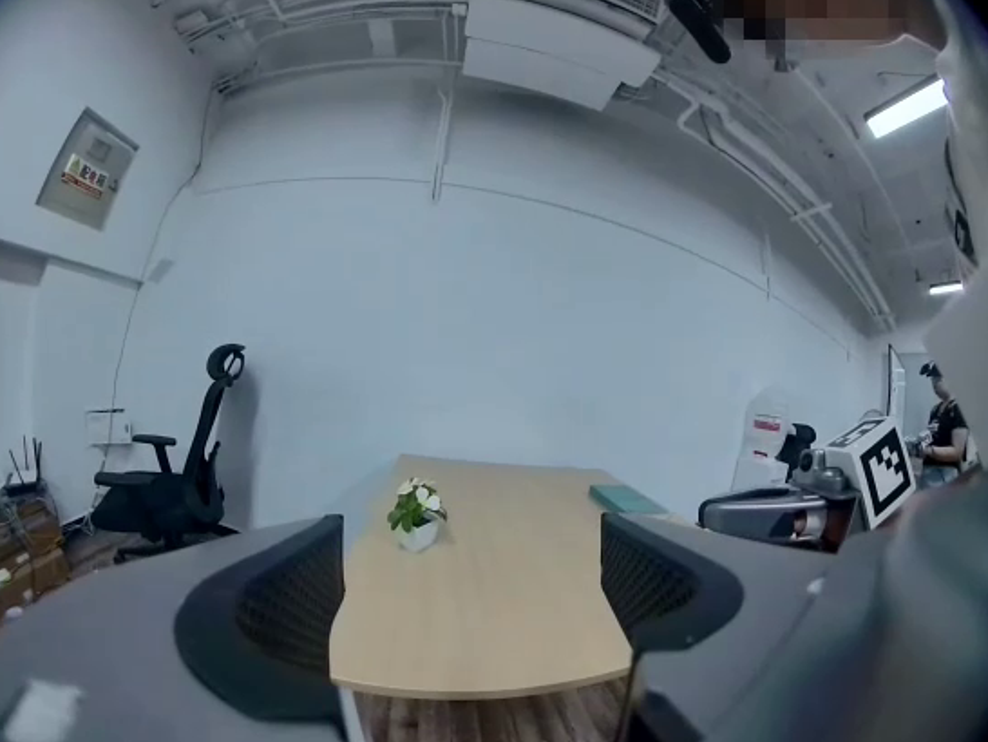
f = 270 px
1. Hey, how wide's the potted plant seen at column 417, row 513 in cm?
Close to 10.9 centimeters.
